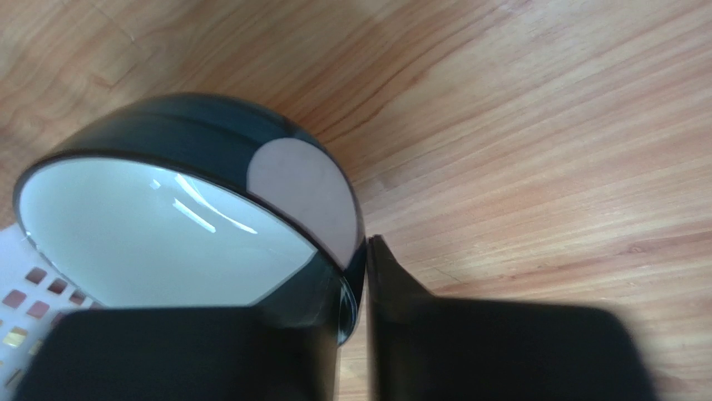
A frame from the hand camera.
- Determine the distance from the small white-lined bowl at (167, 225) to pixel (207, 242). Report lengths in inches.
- about 0.7 in
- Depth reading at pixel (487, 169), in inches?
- about 5.6 in
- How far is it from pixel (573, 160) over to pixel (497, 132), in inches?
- about 1.2 in
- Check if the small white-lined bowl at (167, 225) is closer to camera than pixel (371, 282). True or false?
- false
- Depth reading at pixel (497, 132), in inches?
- about 5.2 in
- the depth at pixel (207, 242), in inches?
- about 6.2 in
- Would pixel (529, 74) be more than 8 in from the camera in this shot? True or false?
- false
